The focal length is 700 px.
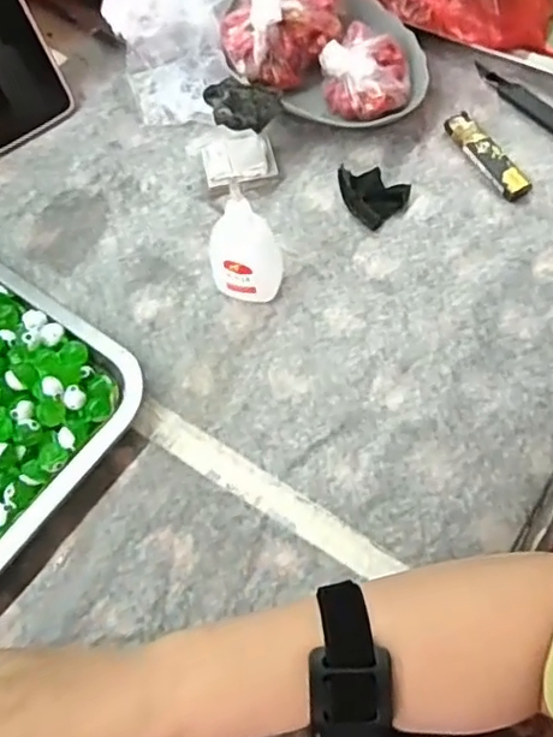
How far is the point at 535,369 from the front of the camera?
1.397 feet

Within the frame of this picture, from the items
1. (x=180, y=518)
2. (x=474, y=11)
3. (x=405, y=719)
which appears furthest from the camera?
(x=474, y=11)

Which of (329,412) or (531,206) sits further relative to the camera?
(531,206)

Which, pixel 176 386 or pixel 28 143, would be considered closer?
pixel 176 386

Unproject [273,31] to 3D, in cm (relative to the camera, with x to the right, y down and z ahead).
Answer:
(-0.2, -24.3, 50.0)

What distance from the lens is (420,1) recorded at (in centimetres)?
51.0

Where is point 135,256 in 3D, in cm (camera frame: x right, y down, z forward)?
(-9.5, -7.5, 47.5)

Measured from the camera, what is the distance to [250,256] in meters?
0.420

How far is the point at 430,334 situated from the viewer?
0.436 m

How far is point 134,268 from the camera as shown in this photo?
0.472m

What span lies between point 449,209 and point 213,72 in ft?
0.655

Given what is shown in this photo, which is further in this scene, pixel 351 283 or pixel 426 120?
pixel 426 120

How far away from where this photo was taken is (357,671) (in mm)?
306

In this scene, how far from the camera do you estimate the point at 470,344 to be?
0.432 metres

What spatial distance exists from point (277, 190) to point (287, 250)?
0.053m

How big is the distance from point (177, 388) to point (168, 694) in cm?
17.8

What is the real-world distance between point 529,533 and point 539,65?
1.122ft

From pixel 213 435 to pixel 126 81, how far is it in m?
0.286

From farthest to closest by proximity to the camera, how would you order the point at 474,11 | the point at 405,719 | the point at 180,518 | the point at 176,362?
1. the point at 474,11
2. the point at 176,362
3. the point at 180,518
4. the point at 405,719

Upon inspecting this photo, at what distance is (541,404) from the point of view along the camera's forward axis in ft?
1.364

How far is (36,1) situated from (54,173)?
0.165 metres

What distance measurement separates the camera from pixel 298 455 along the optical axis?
1.354 ft

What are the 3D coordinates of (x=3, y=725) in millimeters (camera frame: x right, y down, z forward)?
(-114, 149, 306)
